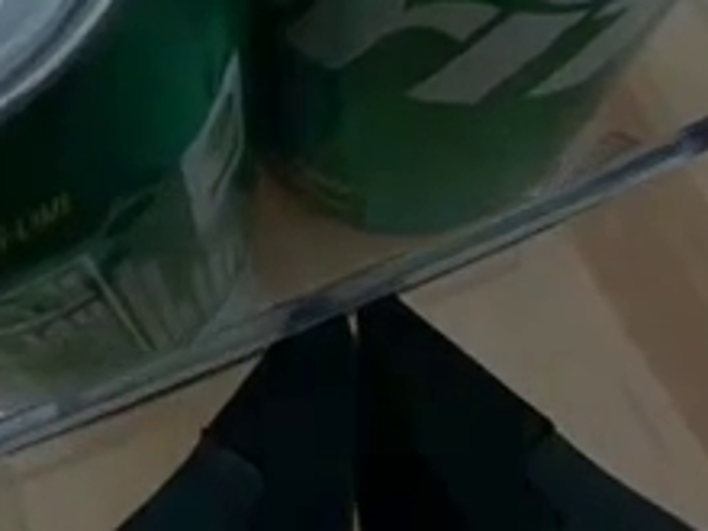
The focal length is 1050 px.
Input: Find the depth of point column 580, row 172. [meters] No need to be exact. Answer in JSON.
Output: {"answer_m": 0.21}
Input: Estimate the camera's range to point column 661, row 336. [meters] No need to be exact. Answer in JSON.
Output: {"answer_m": 0.20}
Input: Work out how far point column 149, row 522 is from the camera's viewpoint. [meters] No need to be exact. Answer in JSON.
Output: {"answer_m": 0.06}
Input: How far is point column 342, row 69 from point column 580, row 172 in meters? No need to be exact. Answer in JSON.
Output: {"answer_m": 0.09}
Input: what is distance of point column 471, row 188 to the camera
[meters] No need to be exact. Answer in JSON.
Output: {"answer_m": 0.17}
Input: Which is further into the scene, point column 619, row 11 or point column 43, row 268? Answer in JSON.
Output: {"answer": "point column 619, row 11"}
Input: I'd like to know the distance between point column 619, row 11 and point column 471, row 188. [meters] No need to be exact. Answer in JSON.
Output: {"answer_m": 0.06}
